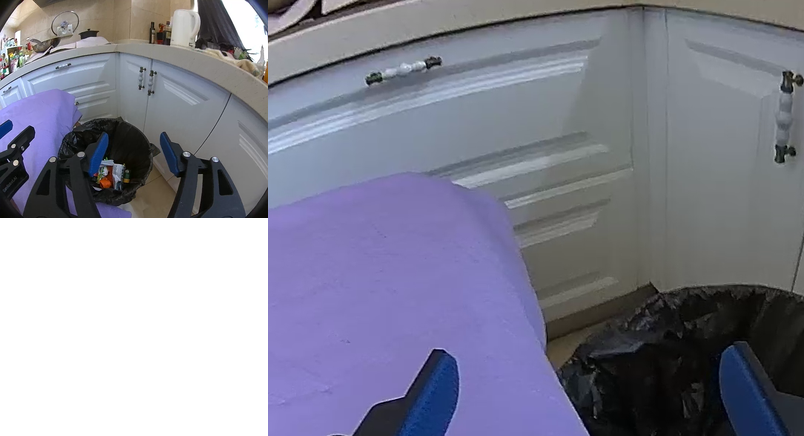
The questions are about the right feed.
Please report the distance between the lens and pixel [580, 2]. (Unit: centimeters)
68.1 cm.
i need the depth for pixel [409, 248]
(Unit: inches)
Around 13.4 in.
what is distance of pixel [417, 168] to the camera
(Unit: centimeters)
Approximately 74.3 cm.
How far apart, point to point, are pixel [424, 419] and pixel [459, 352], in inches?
Estimated: 6.0 in.
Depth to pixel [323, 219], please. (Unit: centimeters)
Pixel [323, 219] sits about 40.6 cm away.
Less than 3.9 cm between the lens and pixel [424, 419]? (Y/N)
N
